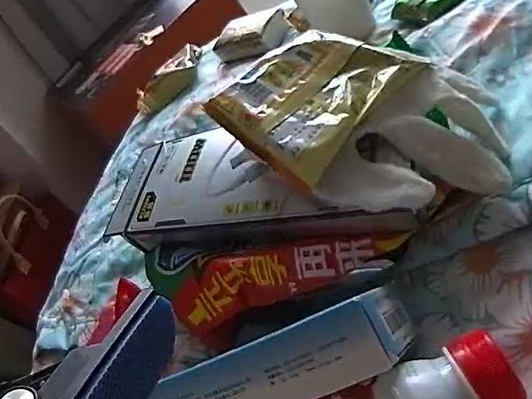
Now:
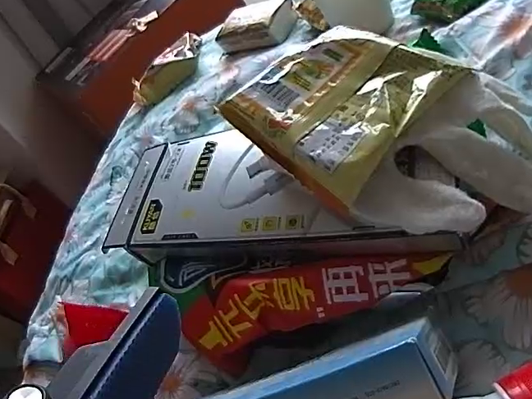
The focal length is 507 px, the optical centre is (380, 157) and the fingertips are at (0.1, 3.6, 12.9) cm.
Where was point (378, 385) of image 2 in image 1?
[328, 341]
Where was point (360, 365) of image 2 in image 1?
[315, 325]
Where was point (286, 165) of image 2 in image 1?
[261, 154]
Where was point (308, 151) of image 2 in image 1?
[278, 140]
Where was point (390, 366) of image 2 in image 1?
[338, 324]
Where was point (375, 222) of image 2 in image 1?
[338, 203]
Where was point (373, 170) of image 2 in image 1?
[335, 154]
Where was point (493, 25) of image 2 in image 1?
[463, 25]
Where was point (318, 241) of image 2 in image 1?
[290, 222]
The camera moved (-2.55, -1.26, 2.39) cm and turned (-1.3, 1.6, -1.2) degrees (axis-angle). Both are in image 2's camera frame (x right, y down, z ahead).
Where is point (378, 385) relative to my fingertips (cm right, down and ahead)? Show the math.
Match in image 1: (328, 341)
Lens distortion: large, but it has little effect on this depth
With the camera's turn undone = (328, 341) rotated by (1.3, -1.6, 1.2) degrees = (310, 327)
Disparity in x = 310 - 378 = -68 px
Pixels from centre = 310 - 380 = -70 px
Depth = (focal length × move right - pixels from centre × move ahead) / disparity = (507 × (-2.55) - (-70) × 2.39) / (-68) = (-1292.85 - (-167.3)) / (-68) = -1125.55 / (-68) = 16.6 cm
Right of the camera ≈ -0.1 cm
Down from the camera ≈ 8.0 cm
From the fingertips = (right, down, depth) - fingertips = (-0.1, 8.0, 16.6) - (0.1, 3.6, 12.9) = (-0.2, 4.4, 3.7) cm
If I closed now, would that point be between the fingertips? no
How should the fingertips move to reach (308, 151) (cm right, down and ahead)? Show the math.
Match in image 1: (278, 140)
Lens distortion: small
With the camera's turn undone = (278, 140) rotated by (1.3, -1.6, 1.2) degrees = (264, 126)
Disparity in x = 264 - 308 = -44 px
Pixels from centre = 264 - 380 = -116 px
Depth = (focal length × move right - pixels from centre × move ahead) / disparity = (507 × (-2.55) - (-116) × 2.39) / (-44) = (-1292.85 - (-277.24)) / (-44) = -1015.61 / (-44) = 23.1 cm
Right of the camera = (x - centre x) × depth / focal length = (308 - 380) × 23.1 / 507 = -3.3 cm
Down from the camera = (y - centre y) × depth / focal length = (151 - 157) × 23.1 / 507 = -0.3 cm
From the fingertips = (right, down, depth) - fingertips = (-3.3, -0.3, 23.1) - (0.1, 3.6, 12.9) = (-3.4, -3.9, 10.2) cm
If I closed now, would that point be between the fingertips? no
